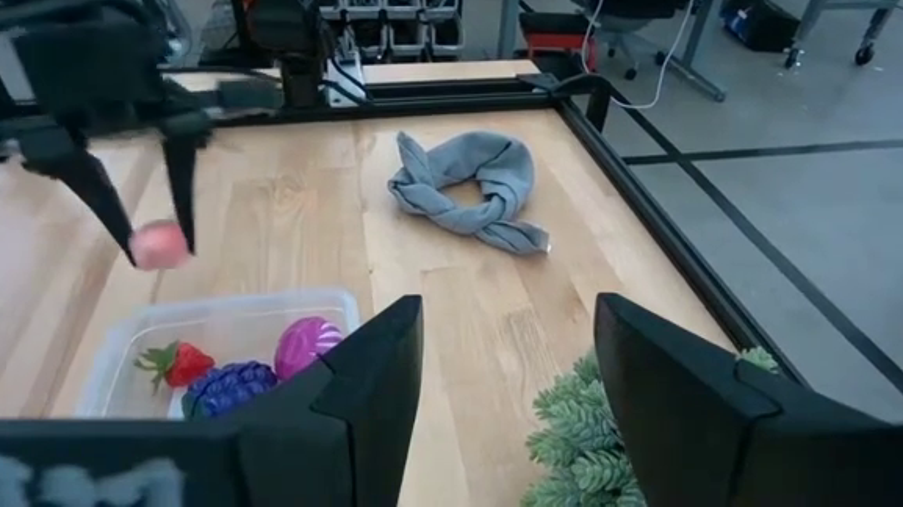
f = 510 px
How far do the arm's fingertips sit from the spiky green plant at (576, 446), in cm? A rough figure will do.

About 17 cm.

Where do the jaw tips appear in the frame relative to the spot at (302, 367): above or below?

In the frame, the jaw tips are above the spot at (302, 367).

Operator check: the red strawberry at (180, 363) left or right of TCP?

left

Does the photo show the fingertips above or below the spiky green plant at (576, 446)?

The fingertips appear above the spiky green plant at (576, 446) in the photo.

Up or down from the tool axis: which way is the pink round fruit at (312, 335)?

To aim directly at the pink round fruit at (312, 335), the end effector must shift, in its own frame, down.

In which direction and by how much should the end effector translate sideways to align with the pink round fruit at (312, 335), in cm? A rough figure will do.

12 cm to the left to line up with the pink round fruit at (312, 335).

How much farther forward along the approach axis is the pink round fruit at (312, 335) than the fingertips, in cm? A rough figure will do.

22 cm forward.

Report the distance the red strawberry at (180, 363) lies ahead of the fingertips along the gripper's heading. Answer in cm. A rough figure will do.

Still 21 cm.

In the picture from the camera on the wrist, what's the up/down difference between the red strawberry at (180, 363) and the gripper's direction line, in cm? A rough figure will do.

A correction of 16 cm down.

